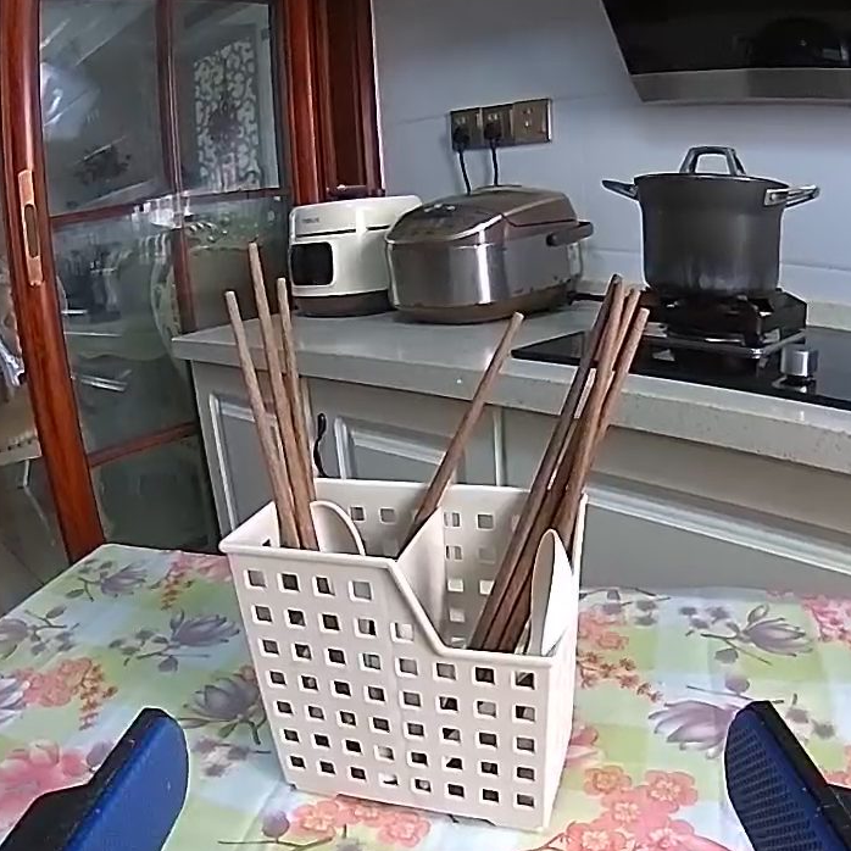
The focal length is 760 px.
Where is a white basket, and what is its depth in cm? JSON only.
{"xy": [376, 691], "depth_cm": 33.4}
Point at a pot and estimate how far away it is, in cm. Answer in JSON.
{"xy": [707, 223], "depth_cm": 84.8}
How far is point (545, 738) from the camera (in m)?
0.317
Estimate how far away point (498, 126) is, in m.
1.397
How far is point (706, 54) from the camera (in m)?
0.958
